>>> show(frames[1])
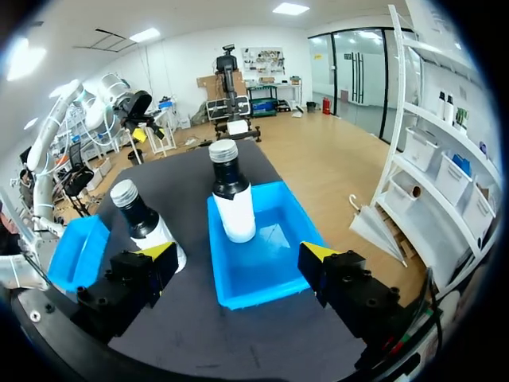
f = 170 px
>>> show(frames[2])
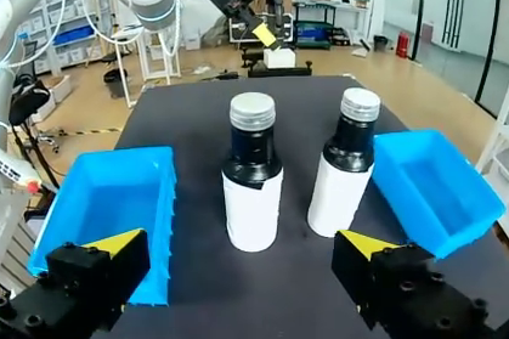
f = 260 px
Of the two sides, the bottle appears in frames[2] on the right.
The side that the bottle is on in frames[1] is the left.
